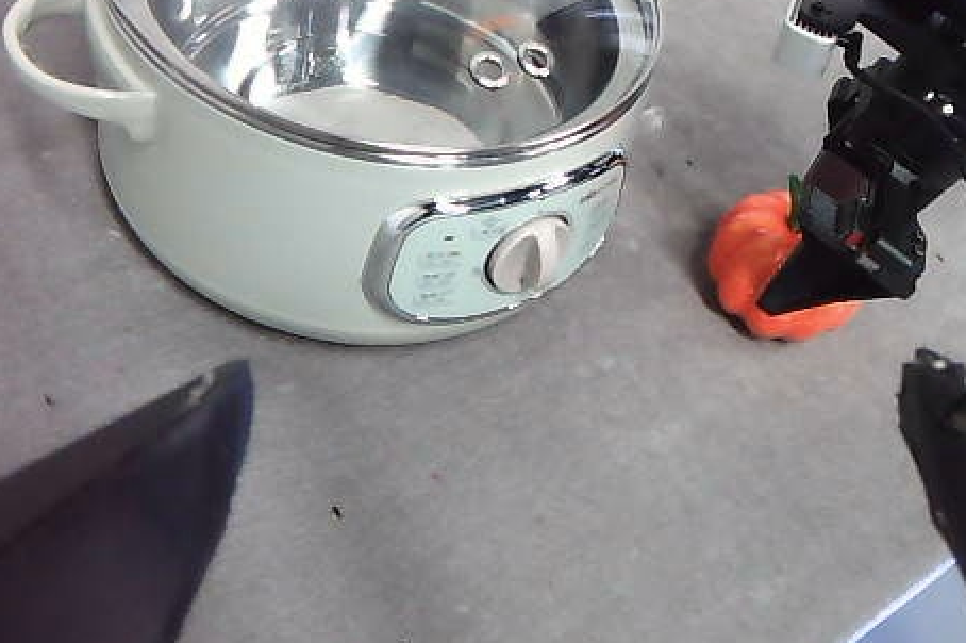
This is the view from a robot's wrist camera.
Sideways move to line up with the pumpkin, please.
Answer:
8.4 cm right
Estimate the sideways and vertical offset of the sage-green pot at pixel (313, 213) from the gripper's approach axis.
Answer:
10.0 cm left and 6.3 cm down
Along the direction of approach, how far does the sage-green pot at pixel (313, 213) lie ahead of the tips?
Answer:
22.0 cm
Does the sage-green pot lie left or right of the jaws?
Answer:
left
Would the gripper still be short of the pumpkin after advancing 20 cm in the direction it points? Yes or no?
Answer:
yes
